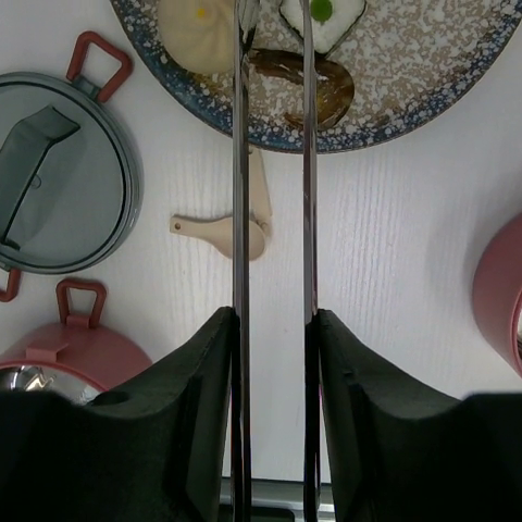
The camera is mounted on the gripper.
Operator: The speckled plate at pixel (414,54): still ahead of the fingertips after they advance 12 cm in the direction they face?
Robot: yes
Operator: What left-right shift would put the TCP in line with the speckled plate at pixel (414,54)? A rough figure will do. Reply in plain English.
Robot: For the speckled plate at pixel (414,54): 9 cm to the right.
